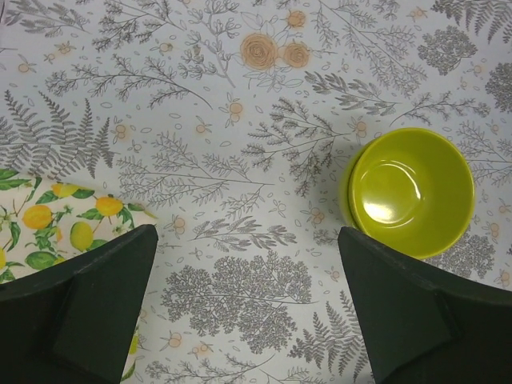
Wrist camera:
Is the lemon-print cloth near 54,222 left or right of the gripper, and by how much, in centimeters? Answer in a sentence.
For the fingers to line up with the lemon-print cloth near 54,222, the hand should shift 16.8cm to the left.
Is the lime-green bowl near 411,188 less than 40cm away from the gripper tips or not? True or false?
true
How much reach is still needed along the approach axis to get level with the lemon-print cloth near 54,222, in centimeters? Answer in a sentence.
Measured along the approach axis, the fingertips are short of the lemon-print cloth near 54,222 by 7.1cm.
